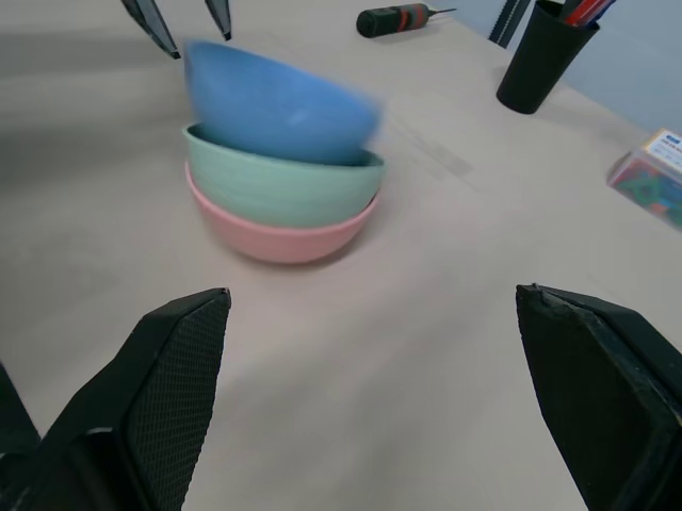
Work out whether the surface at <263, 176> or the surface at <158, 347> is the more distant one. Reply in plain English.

Checking the surface at <263, 176> against the surface at <158, 347>, the farther from the camera turns out to be the surface at <263, 176>.

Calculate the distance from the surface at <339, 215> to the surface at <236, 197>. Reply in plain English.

The direct distance between the surface at <339, 215> and the surface at <236, 197> works out to 6.4 centimeters.

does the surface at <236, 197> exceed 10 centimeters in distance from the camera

Yes

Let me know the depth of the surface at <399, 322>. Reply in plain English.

The distance from the camera to the surface at <399, 322> is 29.6 centimeters.

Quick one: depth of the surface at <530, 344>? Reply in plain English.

The z-distance from the camera to the surface at <530, 344> is 9.2 centimeters.

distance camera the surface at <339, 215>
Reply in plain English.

From the viewpoint of this photo, the surface at <339, 215> is 26.6 centimeters away.

